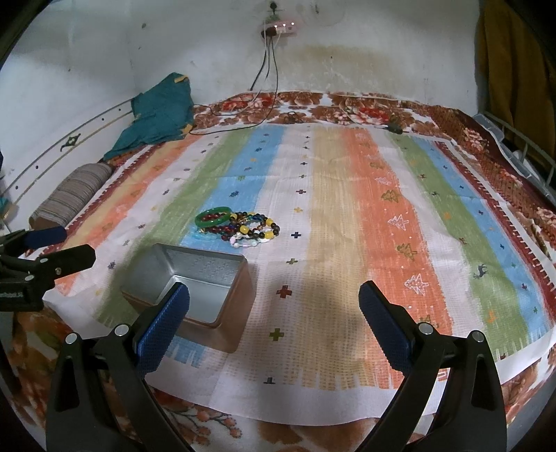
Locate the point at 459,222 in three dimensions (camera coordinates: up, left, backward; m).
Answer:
(0.009, -0.382, -0.327)

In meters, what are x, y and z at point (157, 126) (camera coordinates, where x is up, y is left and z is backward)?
(0.475, 0.564, -0.808)

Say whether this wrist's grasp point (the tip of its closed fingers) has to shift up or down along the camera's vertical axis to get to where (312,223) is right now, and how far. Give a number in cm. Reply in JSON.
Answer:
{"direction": "up", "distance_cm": 4.2}

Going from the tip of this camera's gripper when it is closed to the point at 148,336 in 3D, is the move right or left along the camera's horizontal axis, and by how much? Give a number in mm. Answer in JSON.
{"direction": "left", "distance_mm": 50}

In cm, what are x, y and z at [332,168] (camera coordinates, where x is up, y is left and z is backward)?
(14.0, -13.0, -48.7)

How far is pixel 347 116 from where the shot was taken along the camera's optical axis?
2.559 ft

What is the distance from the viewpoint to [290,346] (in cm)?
19.9

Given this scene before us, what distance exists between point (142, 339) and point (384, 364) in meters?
0.227

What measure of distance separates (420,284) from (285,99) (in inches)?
39.17

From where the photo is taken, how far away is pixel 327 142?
611mm

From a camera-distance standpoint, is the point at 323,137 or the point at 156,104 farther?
the point at 156,104

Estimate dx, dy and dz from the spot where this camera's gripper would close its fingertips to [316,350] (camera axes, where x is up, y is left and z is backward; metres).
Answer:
(-0.094, -0.040, -0.068)

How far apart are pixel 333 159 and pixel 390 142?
26.7 centimetres

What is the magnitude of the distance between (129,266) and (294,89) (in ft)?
3.460

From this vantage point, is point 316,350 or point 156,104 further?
point 156,104

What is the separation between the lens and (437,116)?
0.712 metres

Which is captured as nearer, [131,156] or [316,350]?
[316,350]

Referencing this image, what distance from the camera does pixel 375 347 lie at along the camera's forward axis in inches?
7.58

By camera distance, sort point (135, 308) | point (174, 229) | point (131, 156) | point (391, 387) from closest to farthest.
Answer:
point (391, 387), point (135, 308), point (174, 229), point (131, 156)

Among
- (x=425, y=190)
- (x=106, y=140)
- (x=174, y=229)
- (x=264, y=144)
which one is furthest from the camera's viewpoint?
(x=106, y=140)

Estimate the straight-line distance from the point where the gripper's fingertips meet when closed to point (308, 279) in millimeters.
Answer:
151

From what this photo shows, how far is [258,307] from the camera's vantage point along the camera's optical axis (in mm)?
250

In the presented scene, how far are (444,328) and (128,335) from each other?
0.314 metres

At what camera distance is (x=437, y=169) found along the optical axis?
49.3cm

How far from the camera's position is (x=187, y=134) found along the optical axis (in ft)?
2.686

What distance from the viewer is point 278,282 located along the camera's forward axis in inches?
10.79

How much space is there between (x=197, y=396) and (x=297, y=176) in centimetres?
44.2
